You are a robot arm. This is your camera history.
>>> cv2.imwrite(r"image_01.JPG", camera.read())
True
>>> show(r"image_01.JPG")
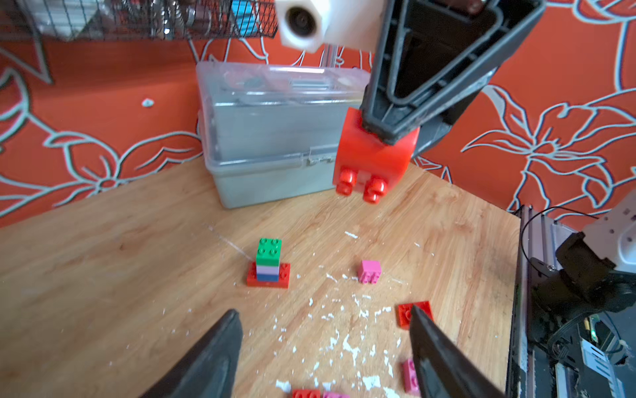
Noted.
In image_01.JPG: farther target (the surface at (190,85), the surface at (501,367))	The surface at (190,85).
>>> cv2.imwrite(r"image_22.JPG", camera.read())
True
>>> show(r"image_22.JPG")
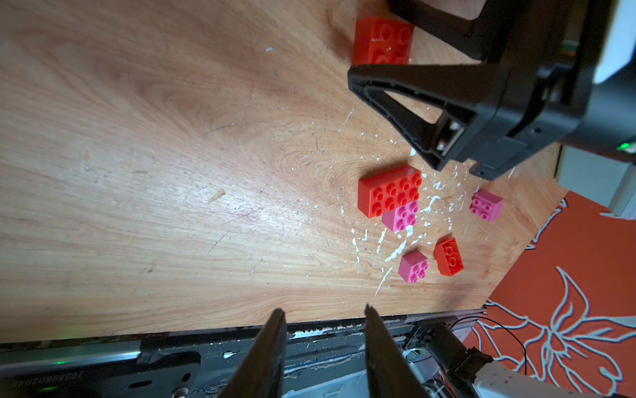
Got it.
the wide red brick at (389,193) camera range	20.7 cm.
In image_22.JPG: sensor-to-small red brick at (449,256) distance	34.3 cm.
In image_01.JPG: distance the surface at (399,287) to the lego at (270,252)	23.2 cm.
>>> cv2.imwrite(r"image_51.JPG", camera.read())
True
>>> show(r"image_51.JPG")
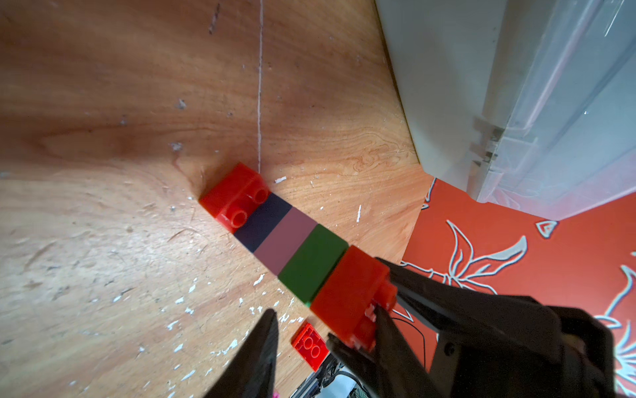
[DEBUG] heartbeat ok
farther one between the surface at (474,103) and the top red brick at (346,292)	The surface at (474,103).
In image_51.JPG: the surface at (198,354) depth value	16.4 cm.
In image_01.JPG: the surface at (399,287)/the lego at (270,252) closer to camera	The lego at (270,252).
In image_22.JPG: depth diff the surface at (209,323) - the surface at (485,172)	7.4 cm.
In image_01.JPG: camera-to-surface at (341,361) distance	29.6 cm.
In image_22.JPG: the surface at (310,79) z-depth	15.2 cm.
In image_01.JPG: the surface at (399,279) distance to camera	39.8 cm.
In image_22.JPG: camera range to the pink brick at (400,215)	22.9 cm.
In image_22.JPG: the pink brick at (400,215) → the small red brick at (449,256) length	17.7 cm.
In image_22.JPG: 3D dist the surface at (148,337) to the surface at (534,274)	87.0 cm.
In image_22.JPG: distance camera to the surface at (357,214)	23.1 cm.
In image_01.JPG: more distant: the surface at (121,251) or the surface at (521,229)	The surface at (521,229).
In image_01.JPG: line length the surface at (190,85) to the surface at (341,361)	56.7 cm.
